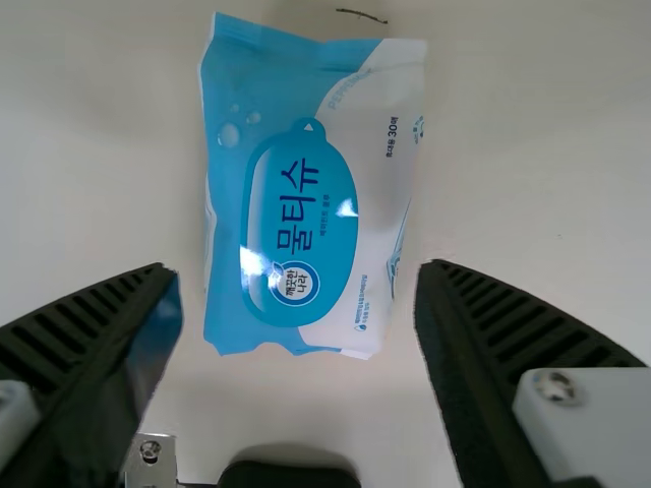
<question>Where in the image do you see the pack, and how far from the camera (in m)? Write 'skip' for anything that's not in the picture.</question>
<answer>(376, 234), 0.15 m</answer>
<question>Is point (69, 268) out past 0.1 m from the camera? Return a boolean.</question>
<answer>true</answer>
